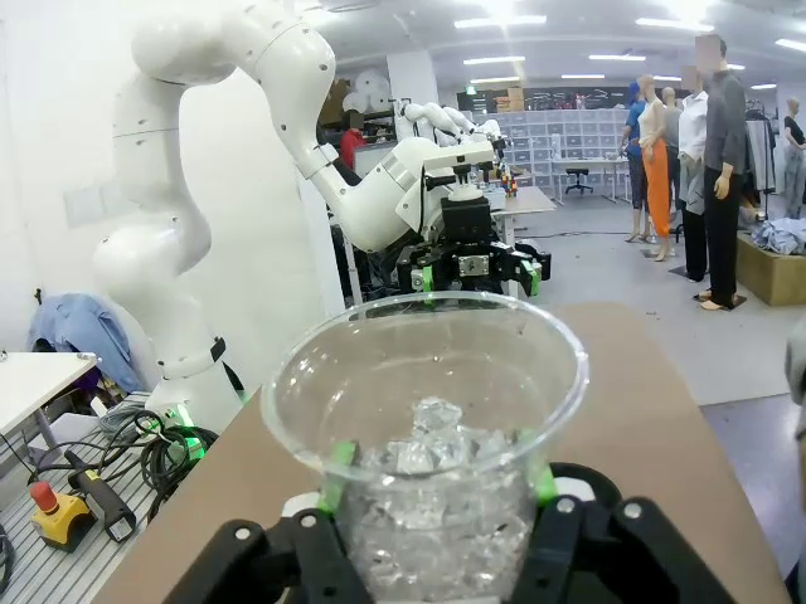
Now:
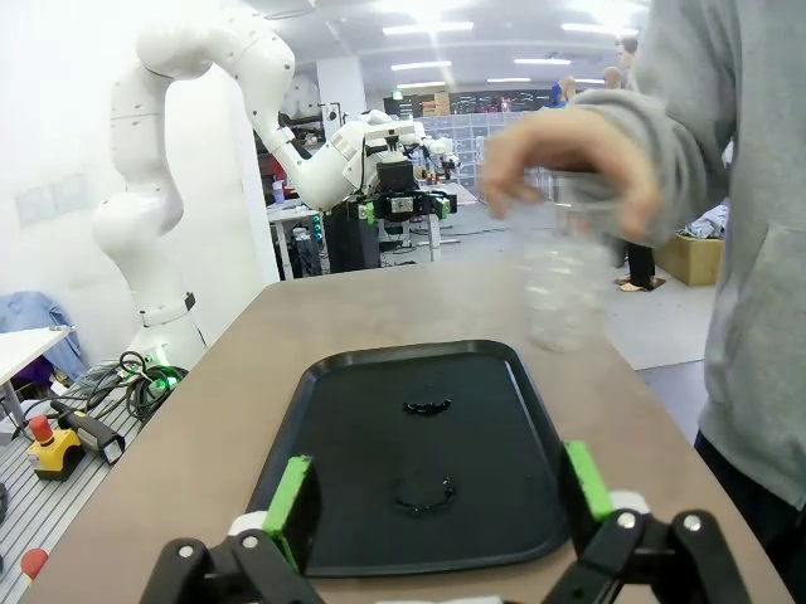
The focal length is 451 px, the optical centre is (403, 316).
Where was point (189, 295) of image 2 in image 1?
[218, 341]
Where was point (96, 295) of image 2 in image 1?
hidden
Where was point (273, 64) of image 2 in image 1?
[305, 64]
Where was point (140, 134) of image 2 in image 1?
[146, 154]
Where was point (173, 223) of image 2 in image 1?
[197, 257]
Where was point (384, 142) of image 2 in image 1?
[452, 172]
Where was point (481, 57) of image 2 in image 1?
[556, 52]
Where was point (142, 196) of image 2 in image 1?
[154, 229]
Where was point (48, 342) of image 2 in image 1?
[72, 374]
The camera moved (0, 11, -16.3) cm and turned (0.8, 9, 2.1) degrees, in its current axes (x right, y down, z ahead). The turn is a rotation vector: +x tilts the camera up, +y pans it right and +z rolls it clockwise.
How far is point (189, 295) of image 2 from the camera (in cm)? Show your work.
In image 1: (218, 341)
Lens distortion: too large to triangulate
Estimated depth ~ 84.0 cm
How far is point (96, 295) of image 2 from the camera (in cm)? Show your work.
In image 1: hidden, so can't triangulate
Estimated depth ~ 190.0 cm
